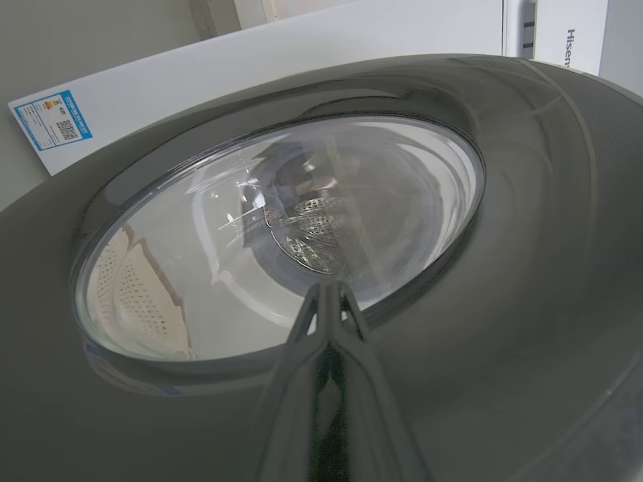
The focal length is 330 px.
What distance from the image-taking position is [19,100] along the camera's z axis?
452 millimetres

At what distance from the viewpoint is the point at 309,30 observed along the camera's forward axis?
359 mm

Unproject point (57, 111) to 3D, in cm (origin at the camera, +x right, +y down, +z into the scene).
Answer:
(-36.8, -18.1, 45.3)

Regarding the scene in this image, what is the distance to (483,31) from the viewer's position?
0.335 metres

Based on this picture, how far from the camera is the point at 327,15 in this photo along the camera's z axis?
34.9 centimetres

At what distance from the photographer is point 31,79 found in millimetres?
488

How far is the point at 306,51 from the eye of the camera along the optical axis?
0.370 metres

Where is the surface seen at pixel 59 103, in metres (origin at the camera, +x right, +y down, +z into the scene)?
(-0.360, -0.189, 0.446)

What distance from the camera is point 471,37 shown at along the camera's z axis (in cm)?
34.0

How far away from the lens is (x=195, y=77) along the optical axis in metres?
0.404

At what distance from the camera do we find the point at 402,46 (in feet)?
1.165

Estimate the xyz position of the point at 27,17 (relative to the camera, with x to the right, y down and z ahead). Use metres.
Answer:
(-0.448, -0.340, 0.477)
